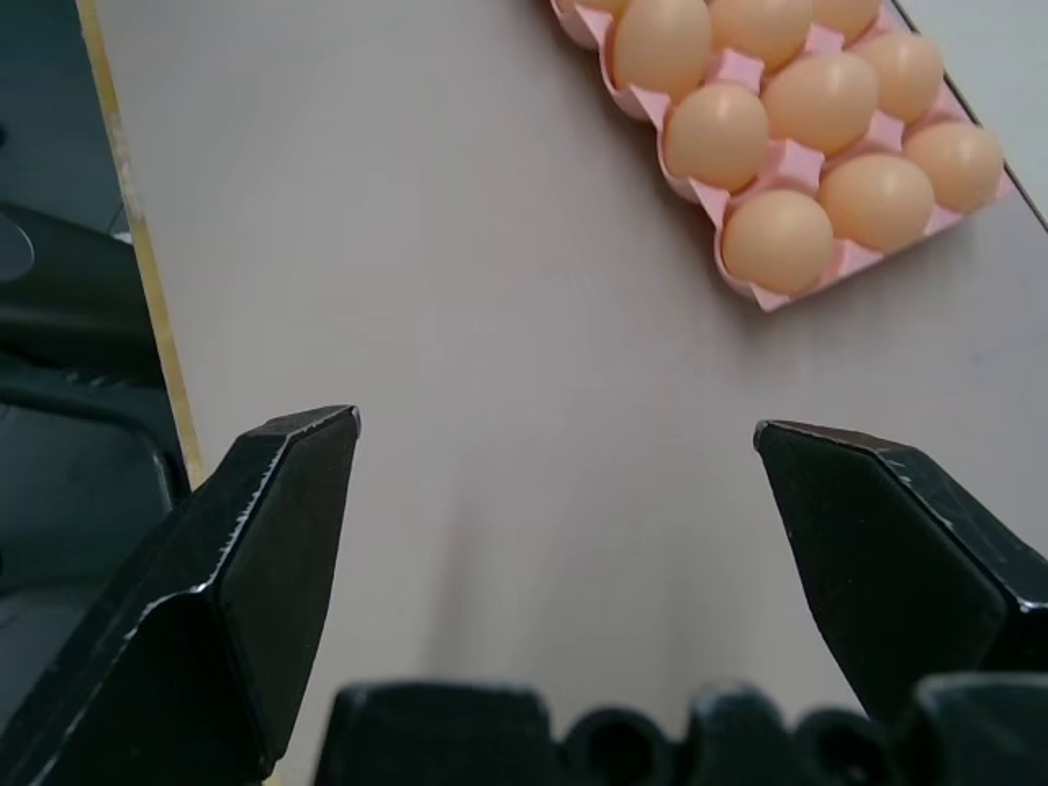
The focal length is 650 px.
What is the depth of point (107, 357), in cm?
44.9
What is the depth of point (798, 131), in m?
0.252
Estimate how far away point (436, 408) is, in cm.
23.3
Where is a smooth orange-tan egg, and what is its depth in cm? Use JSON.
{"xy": [776, 244], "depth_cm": 23.0}
